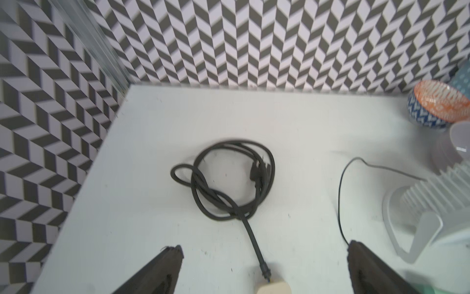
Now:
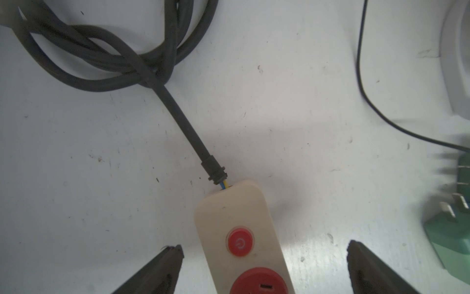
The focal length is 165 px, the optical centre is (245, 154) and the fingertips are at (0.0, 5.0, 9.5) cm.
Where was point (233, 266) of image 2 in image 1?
out of view
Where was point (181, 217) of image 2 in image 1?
out of view
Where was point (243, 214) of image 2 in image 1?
out of view
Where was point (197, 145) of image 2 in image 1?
[258, 254]
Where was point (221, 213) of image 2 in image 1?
out of view
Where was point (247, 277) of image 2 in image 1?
out of view
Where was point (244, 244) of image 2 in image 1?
out of view
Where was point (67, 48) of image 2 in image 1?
[208, 199]
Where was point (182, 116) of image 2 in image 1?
[253, 237]
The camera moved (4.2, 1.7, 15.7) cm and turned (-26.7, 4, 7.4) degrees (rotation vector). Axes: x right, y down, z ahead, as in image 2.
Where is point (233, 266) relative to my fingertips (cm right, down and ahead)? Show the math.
In image 1: out of view, so can't triangulate
Estimated depth ≈ 10.6 cm
Right of the camera ≈ -0.8 cm
Down from the camera ≈ 6.7 cm
From the fingertips = (right, down, depth) - fingertips = (-0.8, 6.7, 10.6) - (0.0, 5.0, 9.5) = (-0.8, 1.7, 1.1) cm
Would closing now pinch that exact spot? no
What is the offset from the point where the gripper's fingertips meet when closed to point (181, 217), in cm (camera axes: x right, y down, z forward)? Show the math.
In image 1: out of view, so can't triangulate
Estimated depth ≈ 12.8 cm
Right of the camera ≈ -5.0 cm
Down from the camera ≈ 4.6 cm
From the fingertips = (right, down, depth) - fingertips = (-5.0, 4.6, 12.8) - (0.0, 5.0, 9.5) = (-5.0, -0.4, 3.3) cm
Would closing now pinch that exact spot? no
